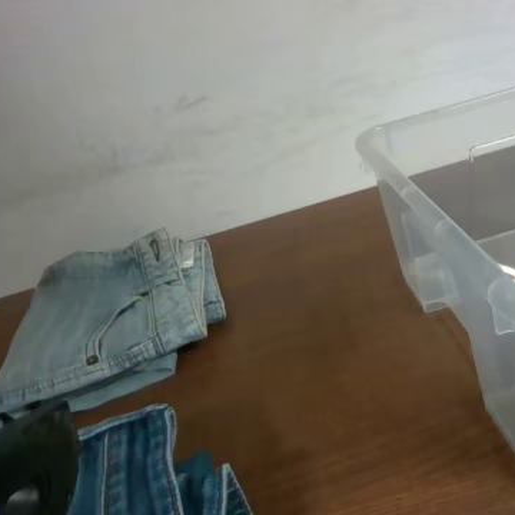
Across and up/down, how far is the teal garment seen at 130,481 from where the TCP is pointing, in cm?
The lateral and vertical move bringing the gripper in line with the teal garment seen at 130,481 is 8.8cm left and 13.3cm down.
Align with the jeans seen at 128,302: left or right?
Relative to the end effector, the jeans seen at 128,302 falls on the left.
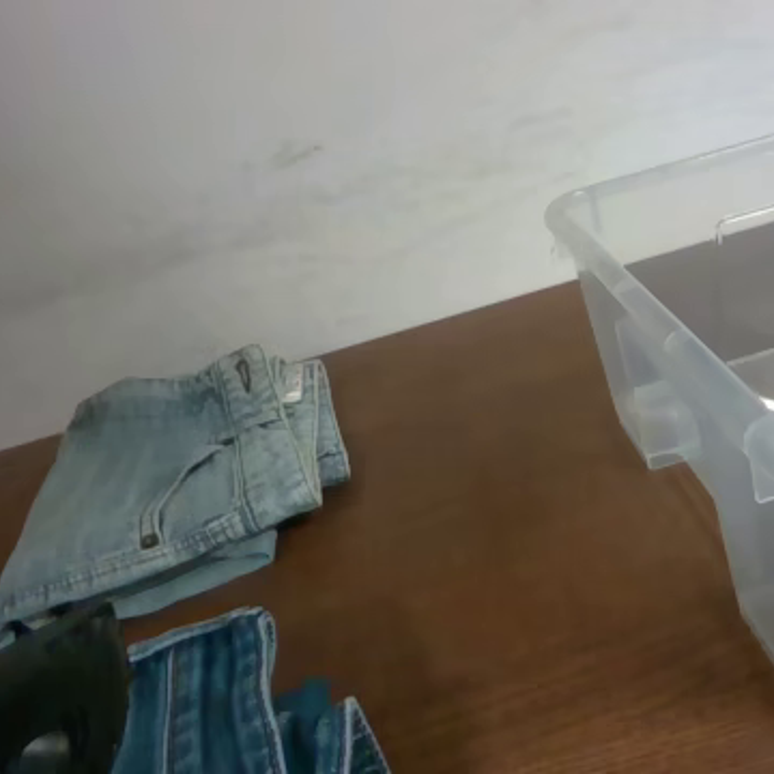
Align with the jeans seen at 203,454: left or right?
Relative to the end effector, the jeans seen at 203,454 falls on the left.
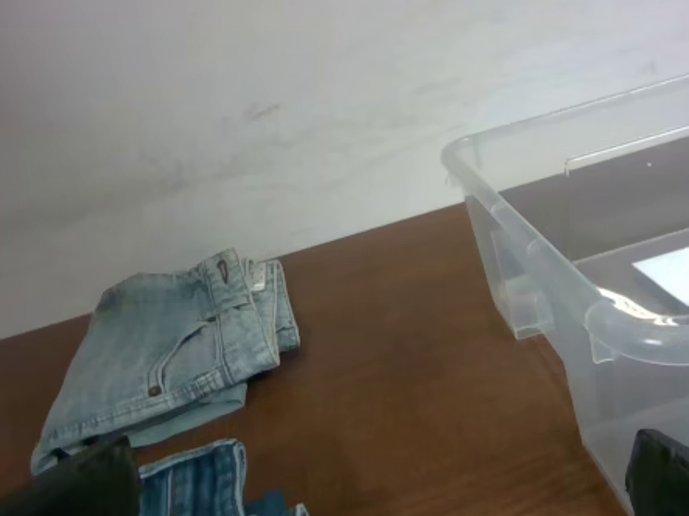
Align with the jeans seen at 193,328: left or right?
Relative to the end effector, the jeans seen at 193,328 falls on the left.
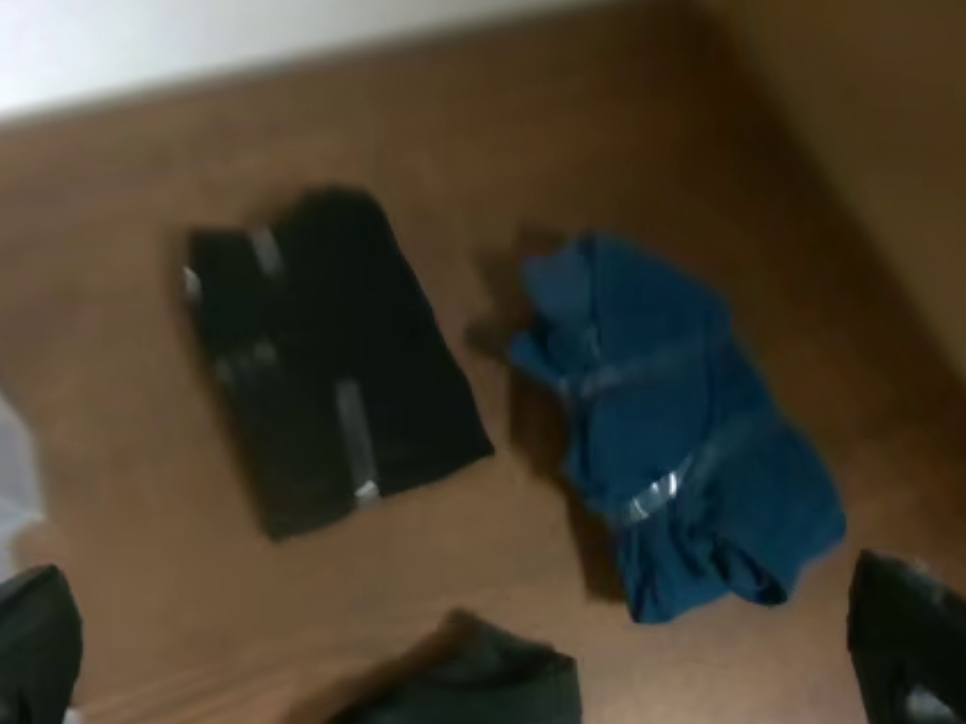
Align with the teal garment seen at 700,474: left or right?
Relative to the end effector, the teal garment seen at 700,474 falls on the right.
